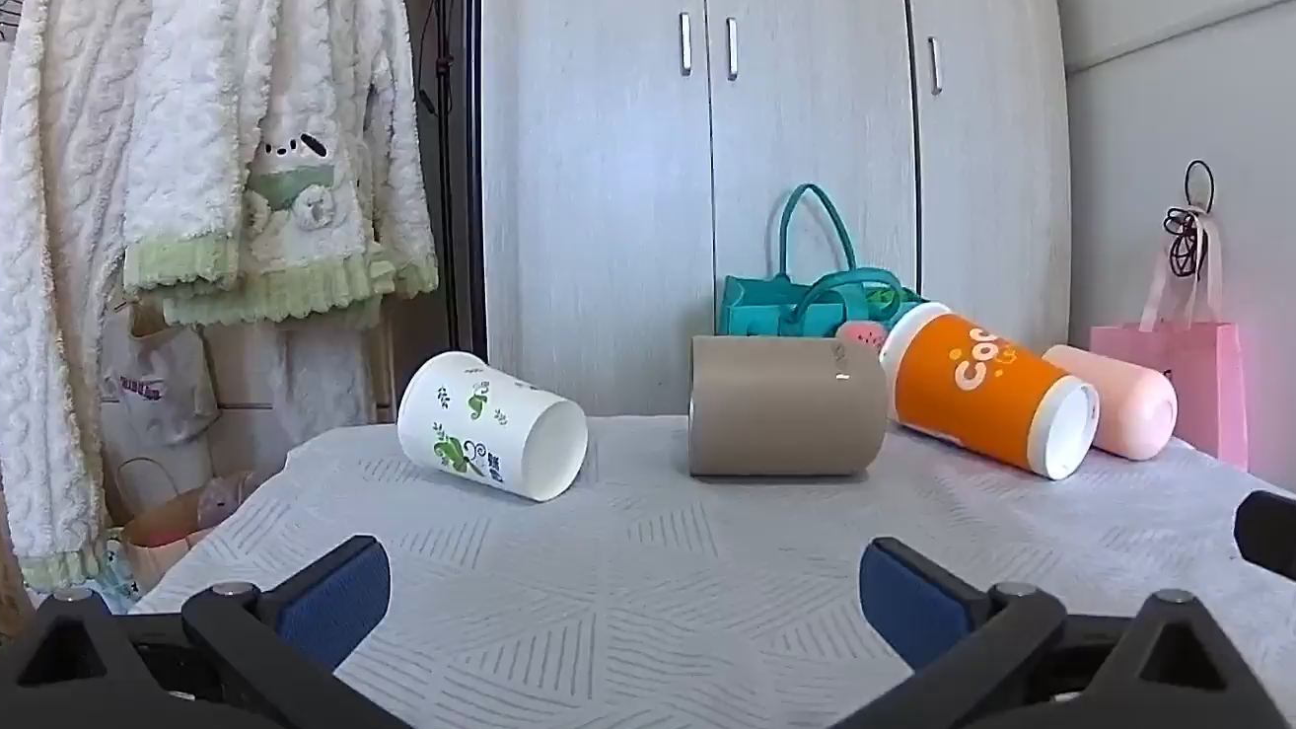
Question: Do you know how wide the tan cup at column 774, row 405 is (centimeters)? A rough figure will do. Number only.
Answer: 7

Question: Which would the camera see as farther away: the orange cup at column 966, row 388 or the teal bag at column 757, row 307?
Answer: teal bag

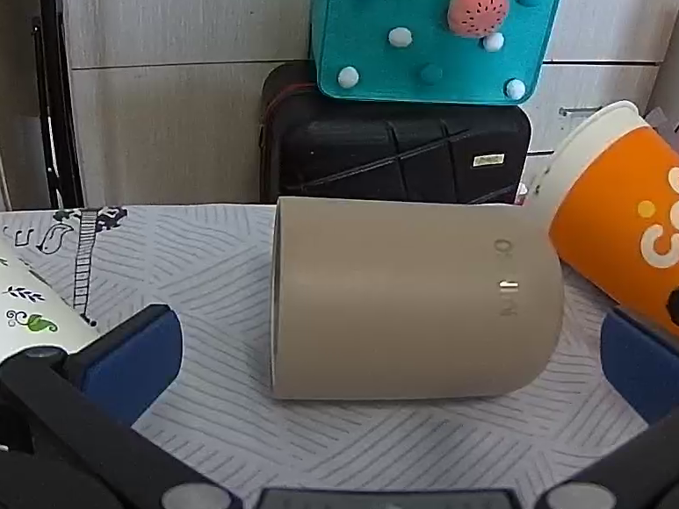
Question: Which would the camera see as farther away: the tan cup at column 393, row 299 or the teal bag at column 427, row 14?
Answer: teal bag

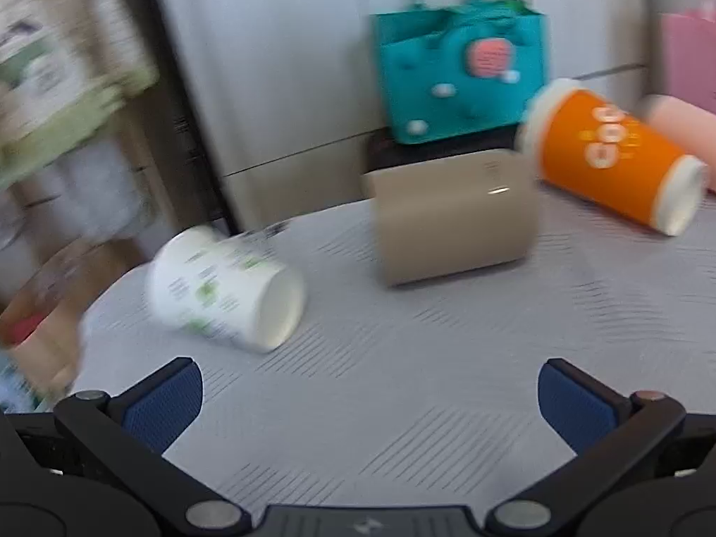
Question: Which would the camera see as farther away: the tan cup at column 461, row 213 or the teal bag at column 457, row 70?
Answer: teal bag

